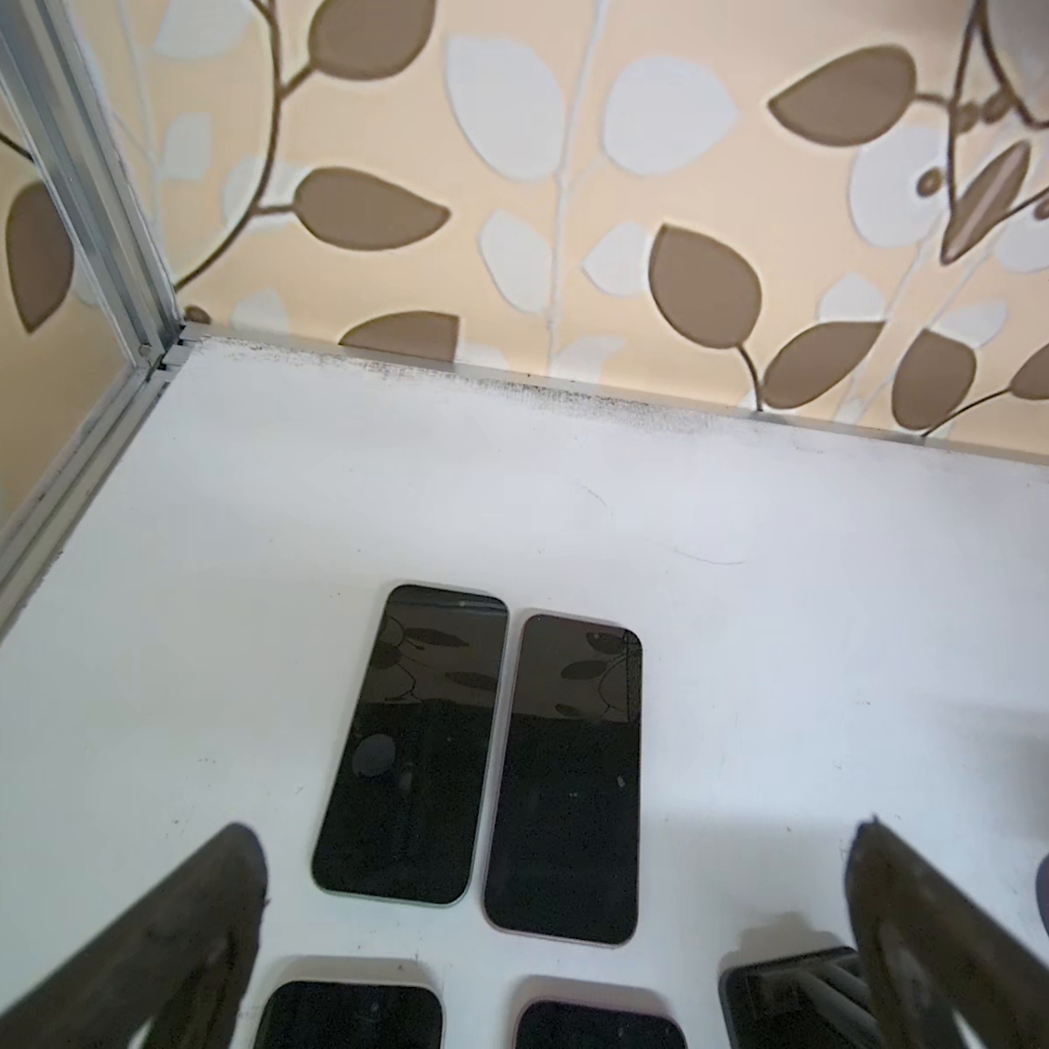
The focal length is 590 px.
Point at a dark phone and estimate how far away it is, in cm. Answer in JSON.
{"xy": [312, 1014], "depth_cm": 22.8}
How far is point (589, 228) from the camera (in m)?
0.42
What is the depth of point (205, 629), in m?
0.32
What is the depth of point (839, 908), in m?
0.28
